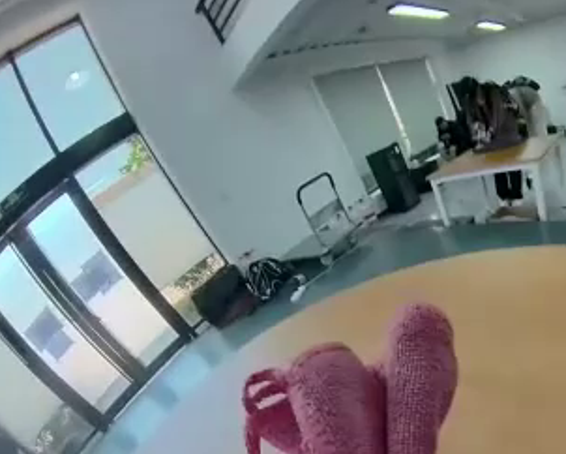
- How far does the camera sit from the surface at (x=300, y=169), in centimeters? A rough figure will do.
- 449 cm
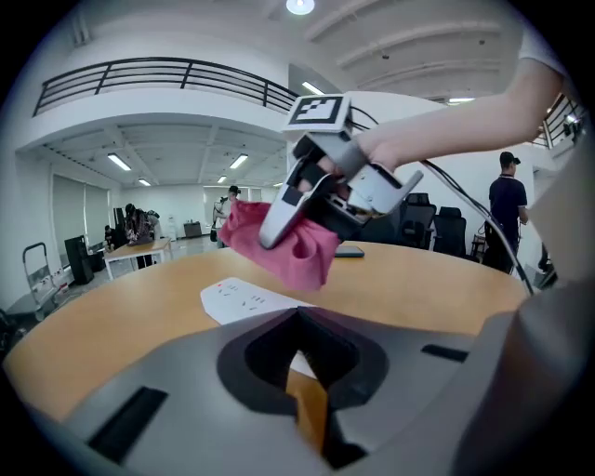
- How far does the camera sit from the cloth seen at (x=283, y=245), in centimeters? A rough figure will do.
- 16 cm
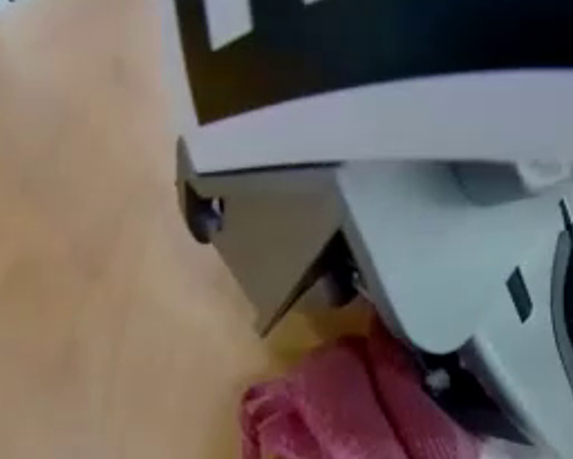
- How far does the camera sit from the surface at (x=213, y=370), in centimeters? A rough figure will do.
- 13 cm
